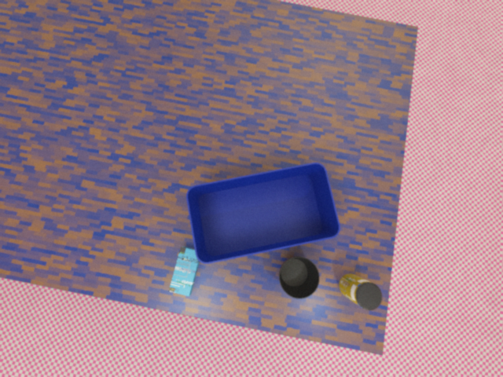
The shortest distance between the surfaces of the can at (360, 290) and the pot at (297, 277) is 8 centimeters.
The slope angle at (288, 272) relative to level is 0 degrees.
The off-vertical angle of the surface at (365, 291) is 90 degrees.
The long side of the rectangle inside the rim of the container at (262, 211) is 35 centimeters.
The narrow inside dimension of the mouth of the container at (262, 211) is 19 centimeters.
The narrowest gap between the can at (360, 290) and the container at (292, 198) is 13 centimeters.
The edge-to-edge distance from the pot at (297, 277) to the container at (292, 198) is 3 centimeters.
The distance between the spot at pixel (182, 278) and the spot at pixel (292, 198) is 39 centimeters.
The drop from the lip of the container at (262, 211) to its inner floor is 14 centimeters.
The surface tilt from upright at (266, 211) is 90 degrees.
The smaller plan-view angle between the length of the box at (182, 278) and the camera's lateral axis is 77 degrees.
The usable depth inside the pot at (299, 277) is 7 centimeters.
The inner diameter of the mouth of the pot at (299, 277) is 10 centimeters.
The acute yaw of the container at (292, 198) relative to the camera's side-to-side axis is 11 degrees.
